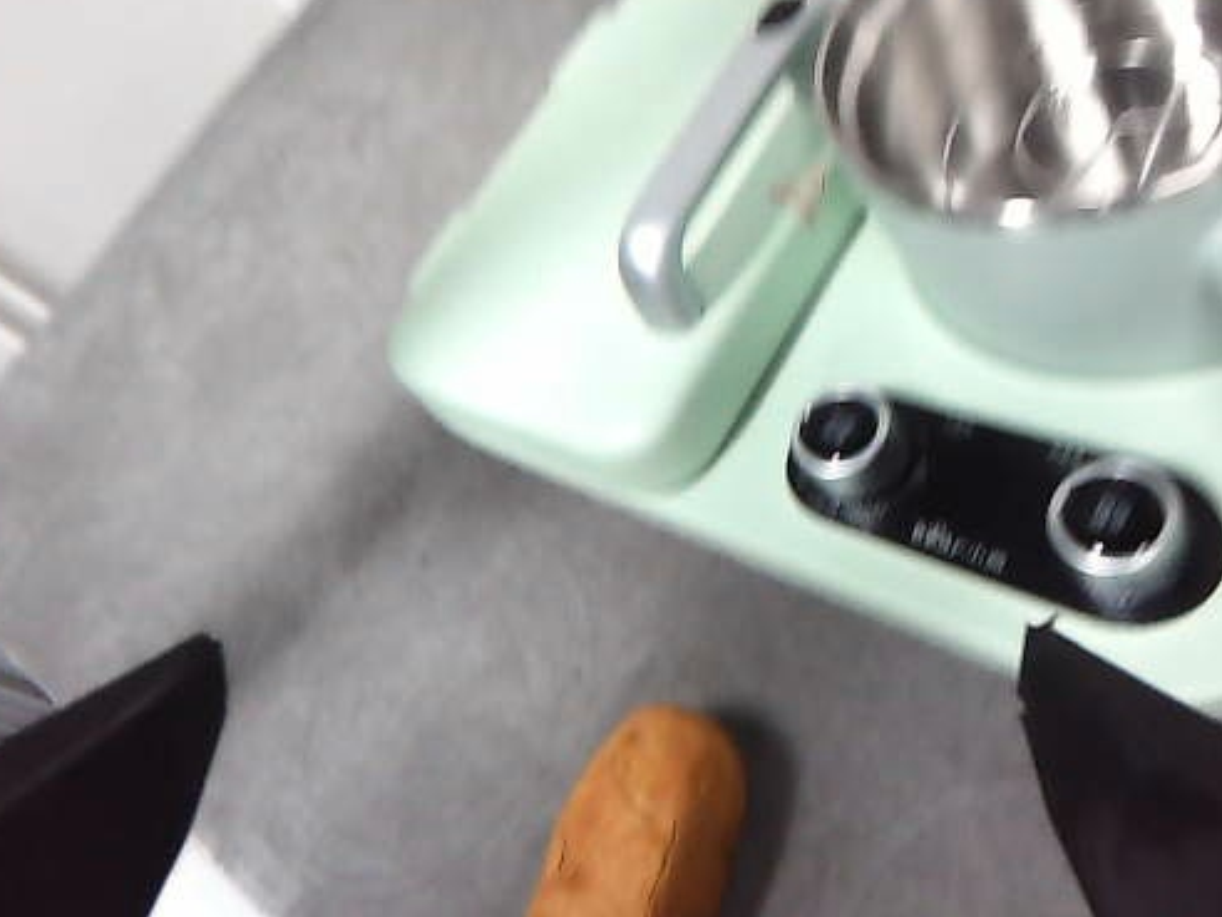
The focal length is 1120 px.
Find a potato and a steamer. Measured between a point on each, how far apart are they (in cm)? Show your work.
Potato: pixel (639, 848), depth ≈ 34.7 cm
Steamer: pixel (1099, 78), depth ≈ 35.6 cm
Gap across the image ≈ 28.1 cm
Depth gap = 35.6 - 34.7 = 0.9 cm
Distance = sqrt(gap across the image^2 + depth gap^2) = sqrt(28.1^2 + 0.9^2) = 28.1 cm
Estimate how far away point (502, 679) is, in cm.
46.5
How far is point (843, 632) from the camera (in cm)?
40.2
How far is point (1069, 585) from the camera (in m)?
0.312
